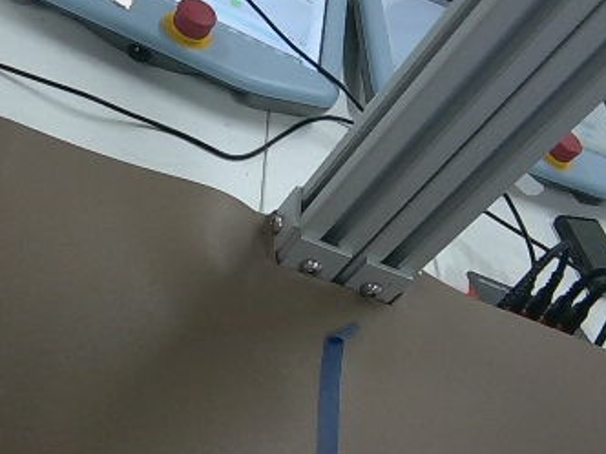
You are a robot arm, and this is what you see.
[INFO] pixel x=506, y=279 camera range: 25 inches
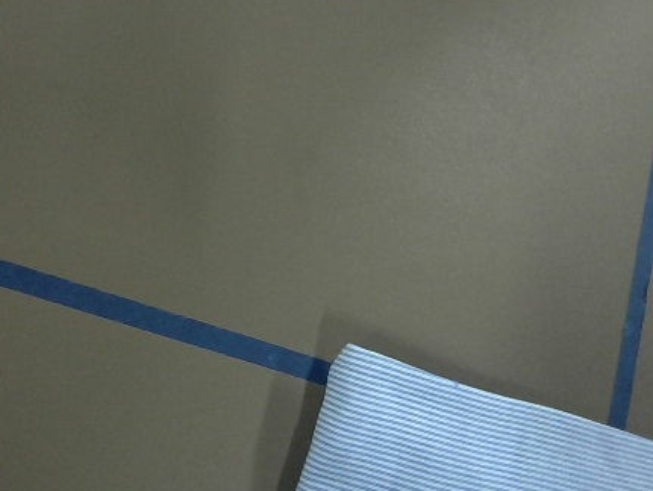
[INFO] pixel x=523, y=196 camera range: 13 inches
